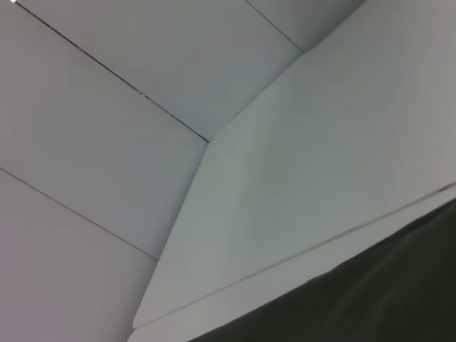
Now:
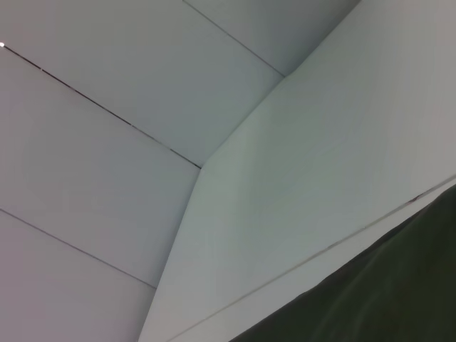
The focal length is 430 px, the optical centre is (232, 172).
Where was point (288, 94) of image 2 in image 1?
[307, 70]
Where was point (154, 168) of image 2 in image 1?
[162, 139]
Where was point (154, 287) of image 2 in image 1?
[155, 258]
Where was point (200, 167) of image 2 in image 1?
[208, 141]
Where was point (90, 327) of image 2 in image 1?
[88, 294]
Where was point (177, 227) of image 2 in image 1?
[181, 200]
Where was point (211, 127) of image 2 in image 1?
[222, 100]
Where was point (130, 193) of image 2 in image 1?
[135, 162]
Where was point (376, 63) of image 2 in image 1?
[408, 42]
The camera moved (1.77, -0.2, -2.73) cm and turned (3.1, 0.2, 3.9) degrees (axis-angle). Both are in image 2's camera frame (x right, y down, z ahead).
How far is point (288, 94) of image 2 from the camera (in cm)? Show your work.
Match in image 1: (307, 70)
Lens distortion: small
Corrected for the turn = (307, 70) rotated by (-3.1, -0.2, -3.9) degrees = (298, 90)
Disparity in x = 298 - 288 = 10 px
Pixels from centre = 298 - 232 = 66 px
Depth = (focal length × move right - pixels from centre × move ahead) / disparity = (430 × 1.77 - 66 × (-2.73)) / 10 = (761.1 - (-180.18)) / 10 = 941.28 / 10 = 94.1 cm
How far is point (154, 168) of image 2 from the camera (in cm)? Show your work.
Match in image 1: (162, 139)
Lens distortion: small
Corrected for the turn = (162, 139) rotated by (-3.1, -0.2, -3.9) degrees = (159, 167)
Disparity in x = 159 - 154 = 5 px, too small to triangulate
Depth by eye ≈ 116.4 cm
